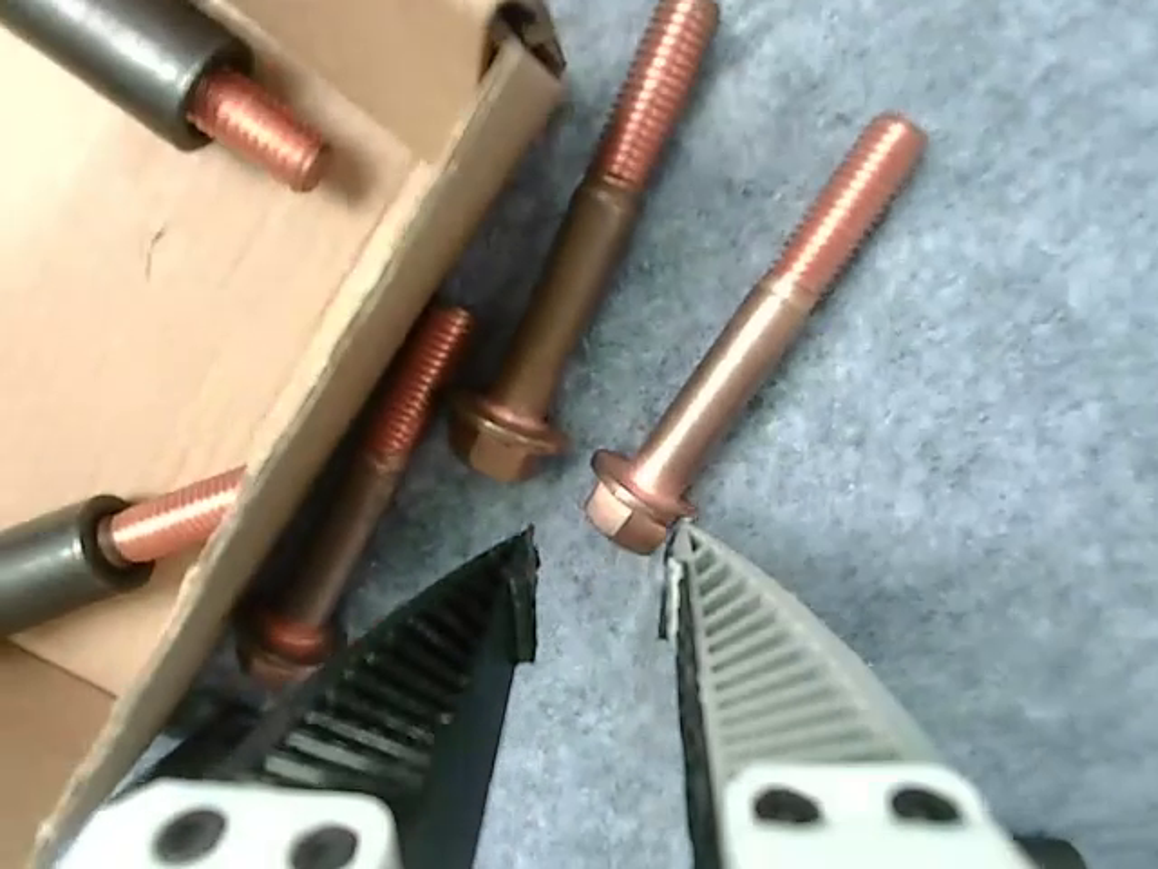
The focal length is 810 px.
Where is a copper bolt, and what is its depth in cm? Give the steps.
Position in the image: (760, 326)
Opposite edges: (601, 532), (926, 140)
Size in the image = sqrt((926 - 601)**2 + (532 - 140)**2) = 509 px
True size ~ 7.6 cm
Depth = focal length * true size / size in the image = 810 * 7.6 / 509 = 12.1 cm
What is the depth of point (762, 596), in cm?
11.3
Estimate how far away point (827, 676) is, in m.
0.099
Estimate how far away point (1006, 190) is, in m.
0.123
